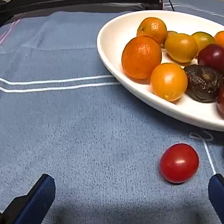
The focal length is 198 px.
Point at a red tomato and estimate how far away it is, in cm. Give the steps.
Pixel: (179, 163)
Endpoints: (162, 177), (194, 150)
Apparent size = √((194 − 162)² + (177 − 150)²) = 42 px
Physical size ≈ 3.1 cm
Distance = focal length × physical size / apparent size = 198 × 3.1 / 42 = 14.6 cm
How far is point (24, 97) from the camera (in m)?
0.191
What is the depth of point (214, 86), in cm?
18.3
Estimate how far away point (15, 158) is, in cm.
14.6
